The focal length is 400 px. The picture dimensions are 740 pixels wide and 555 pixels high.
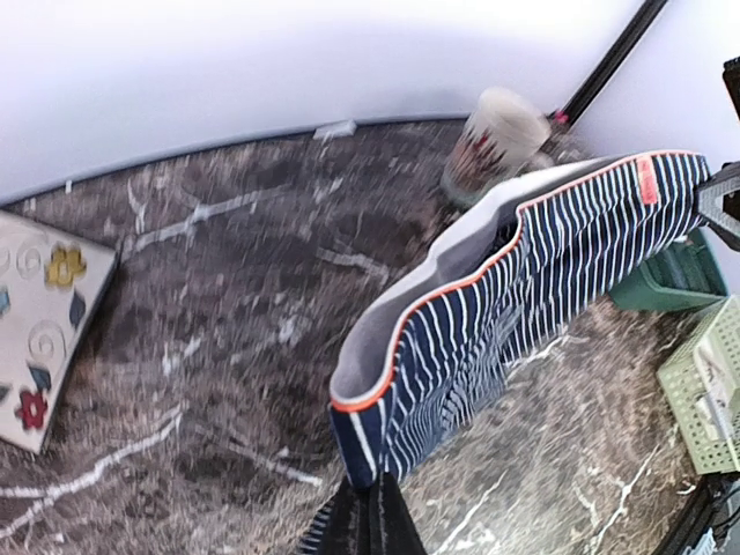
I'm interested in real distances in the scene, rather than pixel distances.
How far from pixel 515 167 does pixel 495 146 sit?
41 millimetres

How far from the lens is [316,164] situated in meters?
0.475

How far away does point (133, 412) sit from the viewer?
0.951 ft

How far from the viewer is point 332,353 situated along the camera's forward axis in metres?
0.368

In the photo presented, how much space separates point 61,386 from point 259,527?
20.6 centimetres

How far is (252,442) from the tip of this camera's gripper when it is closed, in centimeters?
25.0

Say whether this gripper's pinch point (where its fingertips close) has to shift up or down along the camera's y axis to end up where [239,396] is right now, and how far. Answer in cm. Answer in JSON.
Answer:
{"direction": "down", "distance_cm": 4.7}

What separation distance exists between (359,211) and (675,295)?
0.473m

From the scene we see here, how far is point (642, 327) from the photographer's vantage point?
1.659 ft

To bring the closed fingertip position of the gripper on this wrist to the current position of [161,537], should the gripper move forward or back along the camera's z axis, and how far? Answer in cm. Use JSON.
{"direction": "forward", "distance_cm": 15.5}

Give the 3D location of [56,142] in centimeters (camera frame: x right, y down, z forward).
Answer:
(-34.4, -15.4, 33.9)

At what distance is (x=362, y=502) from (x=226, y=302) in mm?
312

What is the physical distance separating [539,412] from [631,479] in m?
0.182

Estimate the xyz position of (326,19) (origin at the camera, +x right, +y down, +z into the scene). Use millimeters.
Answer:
(-38, -294, 381)

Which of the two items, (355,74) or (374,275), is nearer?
(374,275)

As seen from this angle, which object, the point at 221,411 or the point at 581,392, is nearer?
the point at 221,411

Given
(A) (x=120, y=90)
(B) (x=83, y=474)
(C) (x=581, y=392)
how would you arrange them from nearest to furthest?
(B) (x=83, y=474)
(A) (x=120, y=90)
(C) (x=581, y=392)

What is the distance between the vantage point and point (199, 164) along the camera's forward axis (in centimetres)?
42.9

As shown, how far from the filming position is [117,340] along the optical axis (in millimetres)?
314

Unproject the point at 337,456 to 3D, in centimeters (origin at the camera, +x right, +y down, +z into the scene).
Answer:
(-2.0, 15.4, 32.2)

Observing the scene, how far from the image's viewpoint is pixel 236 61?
0.382m

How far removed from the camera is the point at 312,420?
1.091 ft

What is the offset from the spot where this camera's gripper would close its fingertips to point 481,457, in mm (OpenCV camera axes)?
(117, 121, 260)

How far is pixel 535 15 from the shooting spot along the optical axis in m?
0.483

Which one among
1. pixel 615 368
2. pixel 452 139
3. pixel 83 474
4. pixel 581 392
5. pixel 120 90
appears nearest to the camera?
pixel 83 474

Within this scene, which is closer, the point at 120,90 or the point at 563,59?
the point at 120,90

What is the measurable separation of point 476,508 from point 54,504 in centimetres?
38.4
